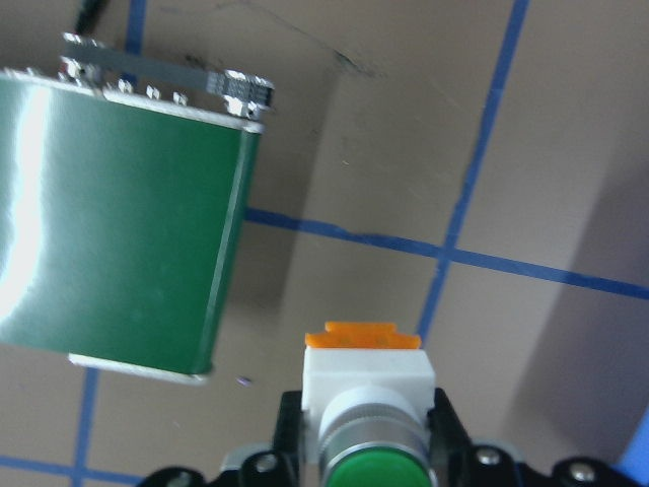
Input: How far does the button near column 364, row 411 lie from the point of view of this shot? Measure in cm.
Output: Approx. 13.9 cm
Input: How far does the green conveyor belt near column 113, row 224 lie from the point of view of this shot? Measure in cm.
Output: Approx. 25.3 cm
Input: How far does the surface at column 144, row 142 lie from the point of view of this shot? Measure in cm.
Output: Approx. 24.2 cm
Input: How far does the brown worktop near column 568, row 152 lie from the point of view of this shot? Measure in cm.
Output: Approx. 32.8 cm
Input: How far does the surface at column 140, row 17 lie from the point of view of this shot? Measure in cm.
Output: Approx. 29.0 cm
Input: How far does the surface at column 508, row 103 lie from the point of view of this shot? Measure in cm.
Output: Approx. 31.6 cm
